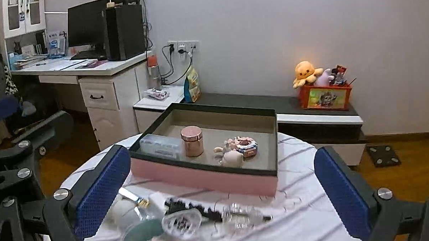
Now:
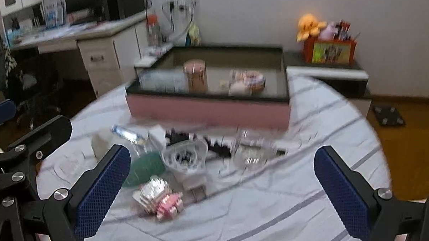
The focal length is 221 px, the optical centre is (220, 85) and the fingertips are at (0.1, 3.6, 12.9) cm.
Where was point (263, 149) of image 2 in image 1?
[250, 217]
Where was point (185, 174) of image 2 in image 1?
[181, 239]
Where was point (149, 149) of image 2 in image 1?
[150, 214]
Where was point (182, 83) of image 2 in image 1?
[179, 149]
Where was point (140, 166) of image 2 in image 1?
[143, 227]
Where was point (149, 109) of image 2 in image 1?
[149, 172]
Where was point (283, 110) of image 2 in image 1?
[270, 180]
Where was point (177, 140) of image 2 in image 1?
[175, 210]
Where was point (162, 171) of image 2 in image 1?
[162, 233]
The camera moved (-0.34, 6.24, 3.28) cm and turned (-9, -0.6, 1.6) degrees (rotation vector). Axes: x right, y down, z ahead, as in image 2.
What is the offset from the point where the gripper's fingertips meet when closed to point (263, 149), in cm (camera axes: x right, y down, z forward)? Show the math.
Same point in image 1: (250, 217)
Lens distortion: too large to triangulate
Depth by eye ~ 27.6 cm
Right of the camera ~ 5.6 cm
Down from the camera ~ 8.3 cm
From the fingertips = (right, down, depth) - fingertips = (5.6, 8.3, 27.6) - (0.1, 3.6, 12.9) = (5.5, 4.7, 14.7) cm
Is that point where the fingertips would close? no
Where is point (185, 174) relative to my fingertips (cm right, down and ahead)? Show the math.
Same point in image 1: (181, 239)
Lens distortion: too large to triangulate
Depth by eye ~ 22.5 cm
Right of the camera ~ -3.9 cm
Down from the camera ~ 9.7 cm
From the fingertips = (right, down, depth) - fingertips = (-3.9, 9.7, 22.5) - (0.1, 3.6, 12.9) = (-4.0, 6.1, 9.6) cm
Is that point where the fingertips would close? no
